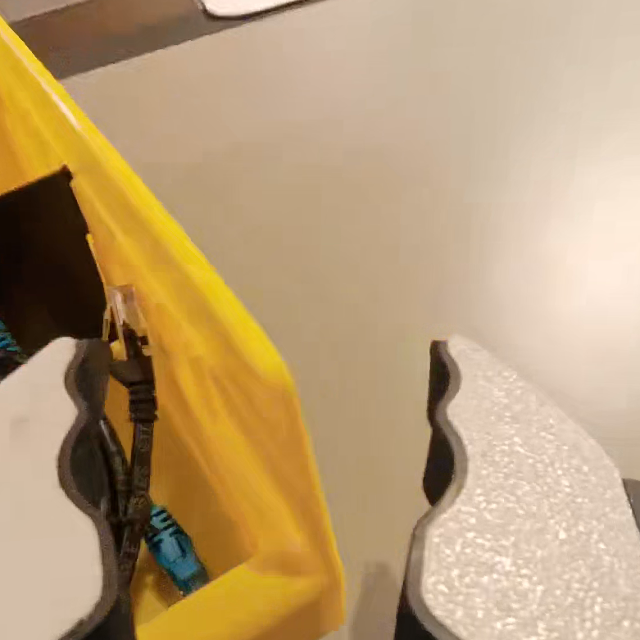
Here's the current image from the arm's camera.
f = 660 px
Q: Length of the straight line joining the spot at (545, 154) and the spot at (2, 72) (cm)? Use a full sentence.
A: The real-world distance between the spot at (545, 154) and the spot at (2, 72) is approximately 23.9cm.
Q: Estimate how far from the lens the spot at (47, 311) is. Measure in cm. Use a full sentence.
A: The spot at (47, 311) has a depth from the camera of 22.9cm.
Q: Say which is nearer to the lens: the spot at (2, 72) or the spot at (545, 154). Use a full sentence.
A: Depth-wise, of the spot at (2, 72) and the spot at (545, 154), the nearer is the spot at (2, 72).
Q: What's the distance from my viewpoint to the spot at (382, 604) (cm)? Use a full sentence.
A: Looking through the camera, the spot at (382, 604) is about 18.1cm away.
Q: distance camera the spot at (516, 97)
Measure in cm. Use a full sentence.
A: From the look of it, the spot at (516, 97) is 36.2cm from the camera.
